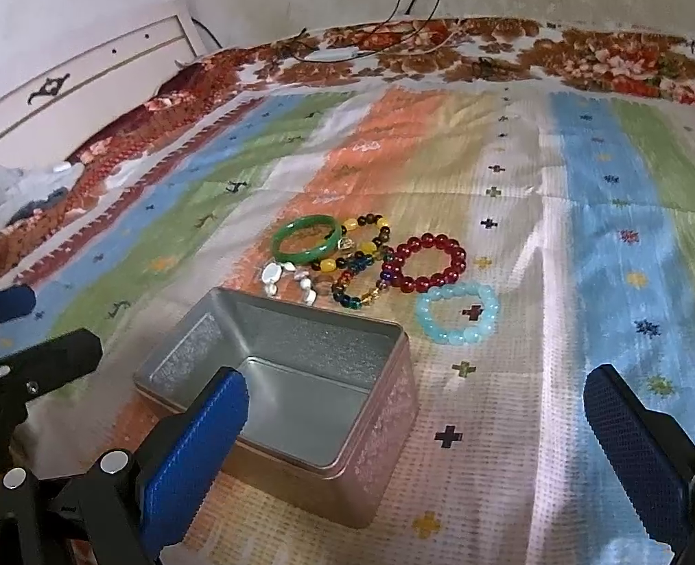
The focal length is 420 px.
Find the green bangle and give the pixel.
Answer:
[307, 241]

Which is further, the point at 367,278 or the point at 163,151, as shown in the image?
the point at 163,151

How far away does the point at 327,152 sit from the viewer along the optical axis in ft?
1.919

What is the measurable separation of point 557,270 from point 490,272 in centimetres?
5.9

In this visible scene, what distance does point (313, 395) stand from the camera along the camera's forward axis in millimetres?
277

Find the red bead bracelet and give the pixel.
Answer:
(429, 261)

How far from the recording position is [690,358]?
0.744 feet

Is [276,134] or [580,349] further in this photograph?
[276,134]

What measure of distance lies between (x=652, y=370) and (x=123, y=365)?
414 mm

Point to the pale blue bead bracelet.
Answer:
(457,314)

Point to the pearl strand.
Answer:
[286, 282]

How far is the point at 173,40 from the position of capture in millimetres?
1167

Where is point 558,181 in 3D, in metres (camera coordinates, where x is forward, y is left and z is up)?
(0.424, -0.236, 0.114)

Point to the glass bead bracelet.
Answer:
[362,282]

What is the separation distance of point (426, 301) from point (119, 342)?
28.0 centimetres

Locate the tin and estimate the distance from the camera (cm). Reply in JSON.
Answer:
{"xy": [286, 358], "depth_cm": 29.3}

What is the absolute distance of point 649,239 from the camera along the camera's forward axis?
1.079 feet

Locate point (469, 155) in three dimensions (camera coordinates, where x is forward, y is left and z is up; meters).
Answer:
(0.510, -0.155, 0.164)

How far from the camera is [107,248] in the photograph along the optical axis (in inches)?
19.80

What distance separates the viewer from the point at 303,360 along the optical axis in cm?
28.4

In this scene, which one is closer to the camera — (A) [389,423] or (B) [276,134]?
(A) [389,423]

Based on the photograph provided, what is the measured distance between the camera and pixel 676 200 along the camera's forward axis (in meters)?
0.364

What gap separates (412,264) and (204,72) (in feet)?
3.500
